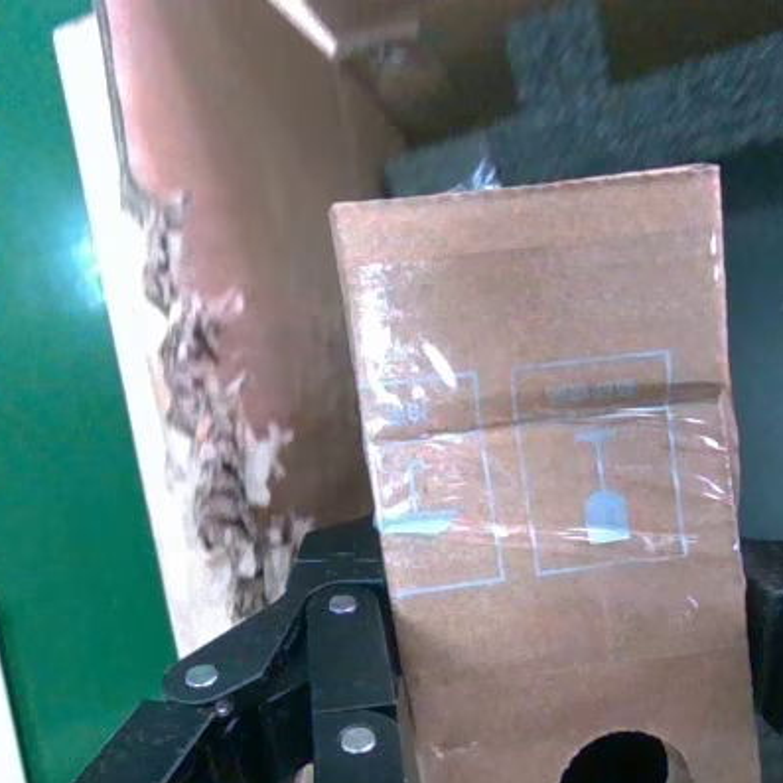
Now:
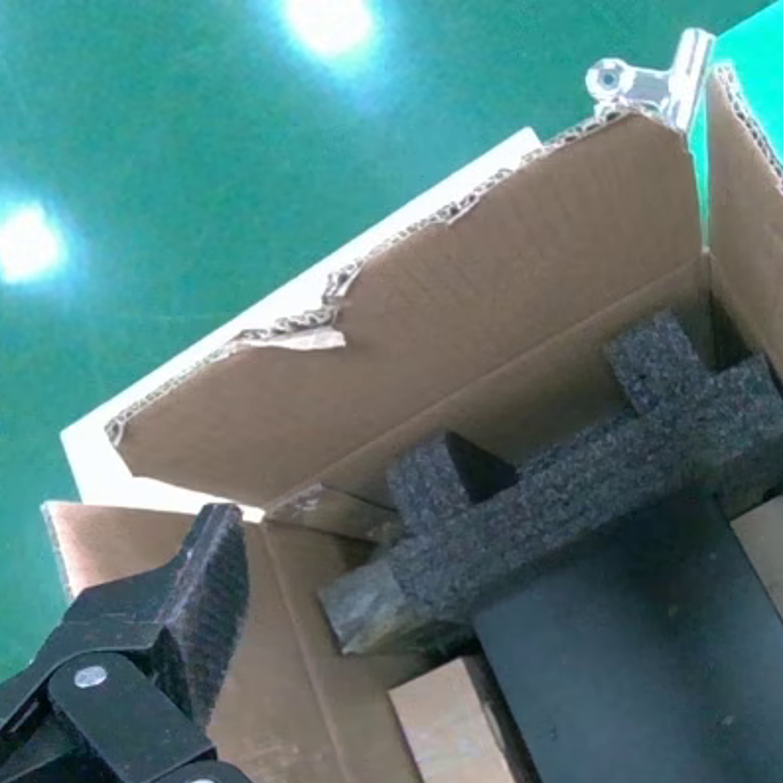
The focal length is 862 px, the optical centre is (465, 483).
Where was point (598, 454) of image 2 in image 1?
out of view
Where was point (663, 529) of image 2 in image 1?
out of view
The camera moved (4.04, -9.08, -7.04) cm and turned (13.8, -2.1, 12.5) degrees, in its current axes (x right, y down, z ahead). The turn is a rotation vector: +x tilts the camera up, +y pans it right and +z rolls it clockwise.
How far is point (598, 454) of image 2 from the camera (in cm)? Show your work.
Match in image 1: out of view, so can't triangulate
Depth by eye ≈ 40.5 cm
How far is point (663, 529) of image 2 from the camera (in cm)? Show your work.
Match in image 1: out of view, so can't triangulate
Depth by eye ≈ 47.9 cm
